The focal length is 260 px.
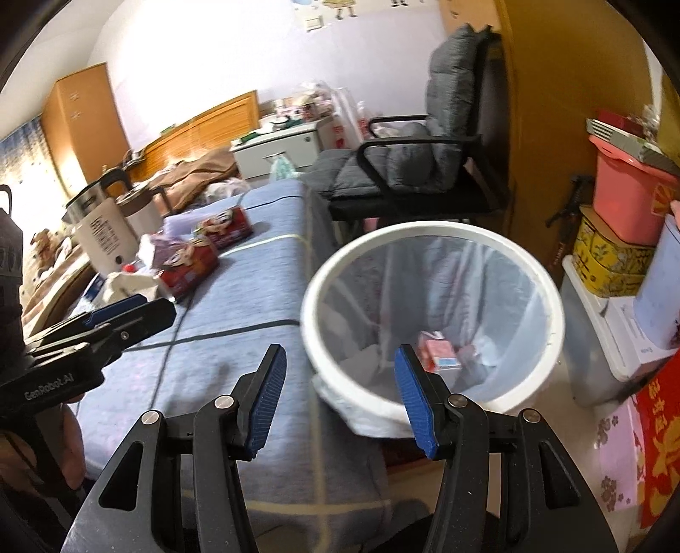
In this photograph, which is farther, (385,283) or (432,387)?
(385,283)

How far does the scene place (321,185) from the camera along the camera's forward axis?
0.659m

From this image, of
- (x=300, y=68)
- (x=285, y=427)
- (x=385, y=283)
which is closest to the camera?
(x=285, y=427)

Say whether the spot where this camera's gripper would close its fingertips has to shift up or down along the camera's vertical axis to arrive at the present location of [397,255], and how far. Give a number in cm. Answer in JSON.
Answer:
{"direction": "up", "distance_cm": 7.4}

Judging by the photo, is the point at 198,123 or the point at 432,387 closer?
the point at 432,387

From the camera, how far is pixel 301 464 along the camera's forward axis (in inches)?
5.48

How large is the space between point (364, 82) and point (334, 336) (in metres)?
1.335

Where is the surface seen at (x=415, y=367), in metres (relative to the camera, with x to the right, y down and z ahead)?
(0.031, 0.033, 0.098)

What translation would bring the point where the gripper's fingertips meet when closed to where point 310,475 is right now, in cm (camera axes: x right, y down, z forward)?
(-1.9, 8.5, 0.6)

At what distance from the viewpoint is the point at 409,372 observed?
0.314 feet

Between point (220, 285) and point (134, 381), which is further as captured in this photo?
point (220, 285)

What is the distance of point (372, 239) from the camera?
30.0 centimetres

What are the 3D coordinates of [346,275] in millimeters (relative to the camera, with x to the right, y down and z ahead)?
(9, -12, 291)

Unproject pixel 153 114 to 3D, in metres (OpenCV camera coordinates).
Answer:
(-1.430, -1.326, 1.301)

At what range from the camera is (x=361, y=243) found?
296 millimetres

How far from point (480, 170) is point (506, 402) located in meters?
0.584

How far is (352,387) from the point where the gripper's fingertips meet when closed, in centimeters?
5.1

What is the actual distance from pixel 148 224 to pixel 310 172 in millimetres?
478

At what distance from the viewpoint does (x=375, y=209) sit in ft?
2.052

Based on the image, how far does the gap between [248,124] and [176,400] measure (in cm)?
147.5

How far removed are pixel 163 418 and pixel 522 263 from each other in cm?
30.5

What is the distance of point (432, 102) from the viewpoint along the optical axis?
1.934 ft

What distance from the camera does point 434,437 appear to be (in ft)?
0.213

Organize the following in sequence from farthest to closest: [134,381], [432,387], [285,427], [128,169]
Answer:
1. [128,169]
2. [134,381]
3. [285,427]
4. [432,387]

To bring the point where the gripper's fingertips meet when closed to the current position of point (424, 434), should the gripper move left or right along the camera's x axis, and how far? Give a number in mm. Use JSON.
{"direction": "right", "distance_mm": 27}

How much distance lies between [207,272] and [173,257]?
0.051 metres

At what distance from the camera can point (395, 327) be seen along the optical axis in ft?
1.176
